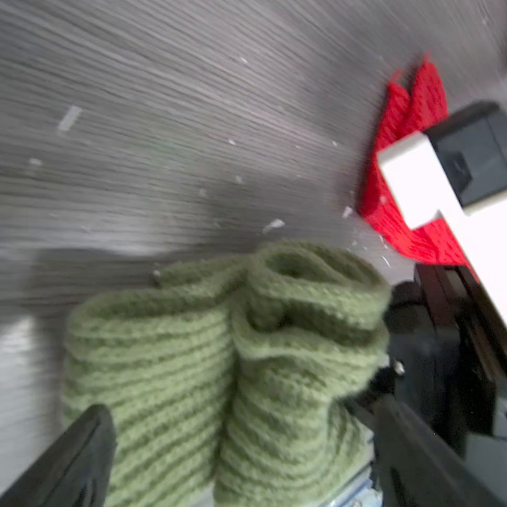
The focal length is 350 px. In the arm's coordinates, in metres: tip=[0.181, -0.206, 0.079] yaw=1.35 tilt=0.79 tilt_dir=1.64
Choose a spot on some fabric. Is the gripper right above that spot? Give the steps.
Fabric: at (414, 112)
Going straight down, the gripper lands at: (161, 363)
Offset right in the image ~ 0.221 m
Offset up in the image ~ 0.082 m
Image right, in the arm's axes = (cos(yaw), sin(yaw)) = (cos(1.35), sin(1.35)) = (0.219, 0.976)
Image up, in the arm's axes = (-sin(yaw), cos(yaw)) = (-0.976, 0.219)
Move = offset right * image right + offset up * image up = 0.221 * (0.219, 0.976) + 0.082 * (-0.976, 0.219) = (-0.032, 0.234) m
New position = tip + move = (0.181, -0.206) + (-0.032, 0.234) = (0.149, 0.028) m
Distance to move = sqrt((-0.032)**2 + 0.234**2) = 0.236 m
Lined up (within 0.02 m)? 0.236 >= 0.02, so no
